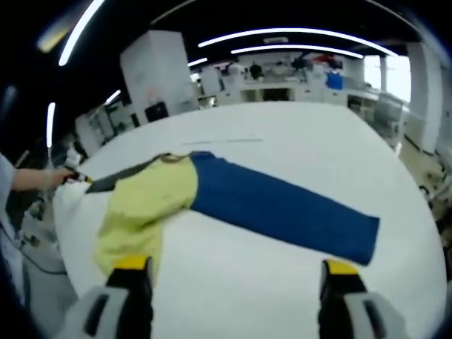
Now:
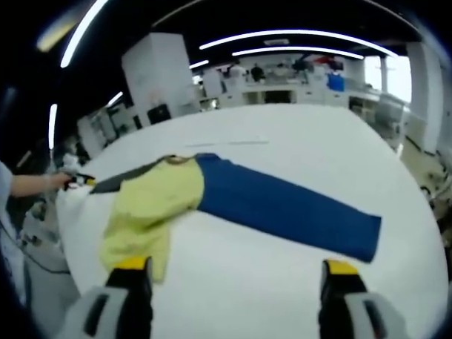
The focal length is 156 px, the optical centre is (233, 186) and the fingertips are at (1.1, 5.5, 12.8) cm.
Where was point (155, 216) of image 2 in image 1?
[148, 216]
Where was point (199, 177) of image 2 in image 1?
[193, 176]
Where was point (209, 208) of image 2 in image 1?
[202, 207]
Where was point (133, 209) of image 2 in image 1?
[127, 209]
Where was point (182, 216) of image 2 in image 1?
[174, 216]
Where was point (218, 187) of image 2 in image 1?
[213, 186]
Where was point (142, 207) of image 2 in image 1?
[136, 206]
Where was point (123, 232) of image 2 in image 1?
[117, 232]
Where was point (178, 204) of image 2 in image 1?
[172, 203]
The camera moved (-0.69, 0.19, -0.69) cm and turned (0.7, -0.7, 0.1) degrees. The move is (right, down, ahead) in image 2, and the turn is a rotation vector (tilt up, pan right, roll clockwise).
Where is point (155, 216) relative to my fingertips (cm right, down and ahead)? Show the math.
Same point in image 1: (148, 216)
Lens distortion: too large to triangulate
Depth ≈ 24.7 cm
Right of the camera ≈ -13.9 cm
Down from the camera ≈ 5.3 cm
Offset = (right, down, depth) - fingertips = (-13.9, 5.3, 24.7) - (1.1, 5.5, 12.8) = (-15.0, -0.2, 11.9) cm
If I closed now, would that point be between the fingertips? no
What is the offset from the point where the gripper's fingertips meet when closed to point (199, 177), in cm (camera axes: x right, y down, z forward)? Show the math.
Same point in image 1: (193, 176)
Lens distortion: small
Corrected for the turn = (193, 176) rotated by (-0.7, 0.7, -0.1) degrees = (195, 178)
Shift in x = 195 - 199 = -4 px, too small to triangulate
Depth ≈ 34.4 cm
Right of the camera ≈ -7.6 cm
Down from the camera ≈ -2.1 cm
Offset = (right, down, depth) - fingertips = (-7.6, -2.1, 34.4) - (1.1, 5.5, 12.8) = (-8.7, -7.6, 21.6) cm
If I closed now, would that point be between the fingertips? no
